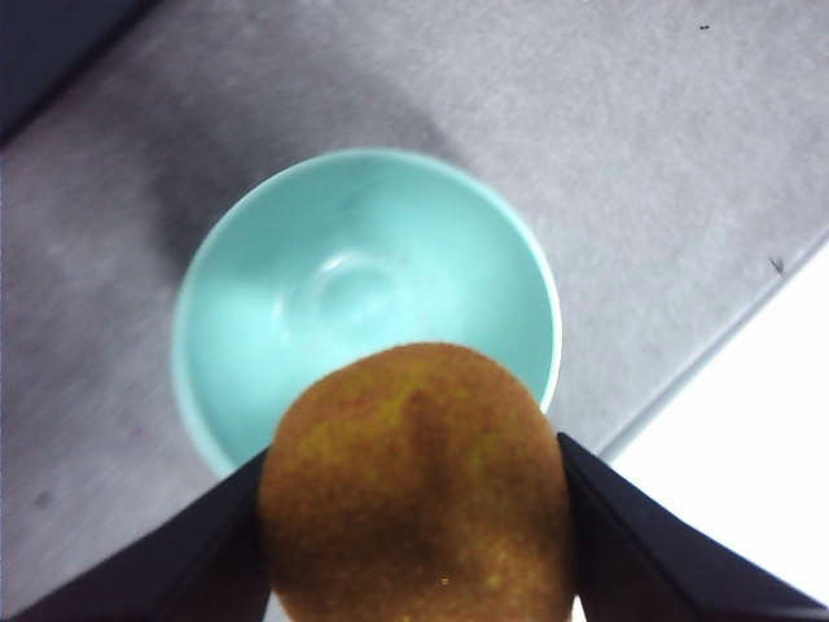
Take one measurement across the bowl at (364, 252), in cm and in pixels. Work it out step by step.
True span ≈ 12.1 cm
Edge pixels: (172, 335), (544, 259)
Span in the image = √((544 − 172)² + (335 − 259)²) = 380 px
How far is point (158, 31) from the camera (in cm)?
21.6
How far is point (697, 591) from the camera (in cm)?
7.0
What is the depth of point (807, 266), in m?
0.27
